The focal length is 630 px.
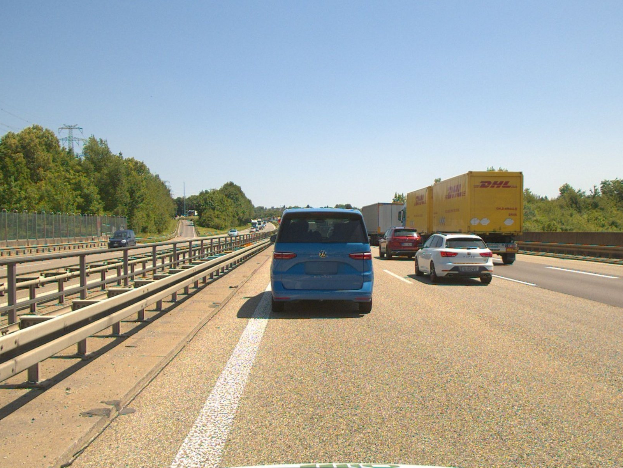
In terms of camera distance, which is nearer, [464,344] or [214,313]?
[464,344]

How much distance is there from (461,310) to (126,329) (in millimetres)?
6311

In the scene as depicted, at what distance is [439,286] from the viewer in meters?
17.0

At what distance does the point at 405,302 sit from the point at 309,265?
3.35 metres

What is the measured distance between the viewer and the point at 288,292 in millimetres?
10788

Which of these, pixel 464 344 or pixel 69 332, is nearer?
pixel 69 332

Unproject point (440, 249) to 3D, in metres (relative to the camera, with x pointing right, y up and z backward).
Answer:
(3.75, -0.43, -18.25)

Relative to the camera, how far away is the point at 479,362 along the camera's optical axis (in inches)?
286

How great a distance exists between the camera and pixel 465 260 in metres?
17.6

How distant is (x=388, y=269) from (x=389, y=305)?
1112cm

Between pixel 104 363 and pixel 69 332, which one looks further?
pixel 104 363

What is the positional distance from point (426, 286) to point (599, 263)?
15.8 m

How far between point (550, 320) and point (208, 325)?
19.0 feet

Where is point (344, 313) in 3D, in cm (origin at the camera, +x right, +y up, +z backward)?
(59, -137, -1142)

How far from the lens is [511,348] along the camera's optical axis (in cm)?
818

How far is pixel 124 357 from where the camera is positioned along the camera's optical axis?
23.3ft

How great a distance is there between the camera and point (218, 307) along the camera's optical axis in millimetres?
11781

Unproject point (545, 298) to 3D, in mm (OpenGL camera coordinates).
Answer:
(5292, -1396, -14173)

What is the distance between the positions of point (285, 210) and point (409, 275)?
10012mm

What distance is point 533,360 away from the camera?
291 inches

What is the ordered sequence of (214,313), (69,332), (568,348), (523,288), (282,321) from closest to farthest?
(69,332) < (568,348) < (282,321) < (214,313) < (523,288)

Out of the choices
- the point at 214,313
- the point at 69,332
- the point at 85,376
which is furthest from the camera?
the point at 214,313

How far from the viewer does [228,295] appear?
1357 centimetres
